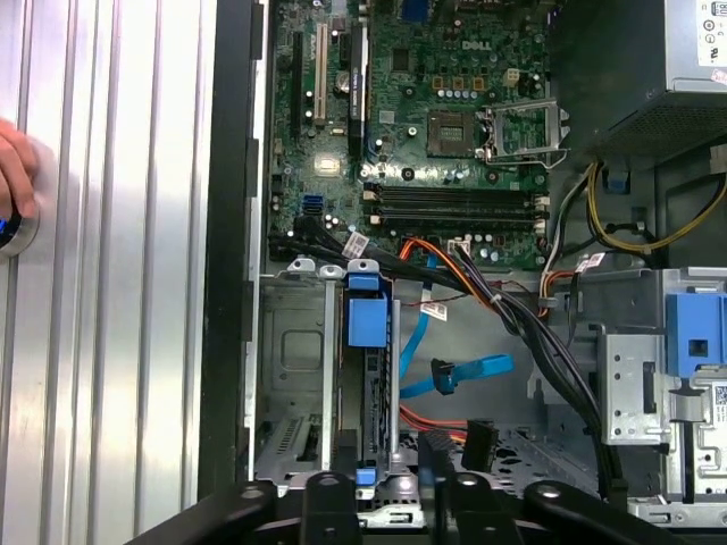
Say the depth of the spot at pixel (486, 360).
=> 22.2 cm
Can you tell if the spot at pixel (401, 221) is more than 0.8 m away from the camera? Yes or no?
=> no
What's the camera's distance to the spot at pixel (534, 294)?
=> 39.8 cm
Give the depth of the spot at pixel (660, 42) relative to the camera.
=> 26.7 cm
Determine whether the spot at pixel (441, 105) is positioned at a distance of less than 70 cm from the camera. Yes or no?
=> yes
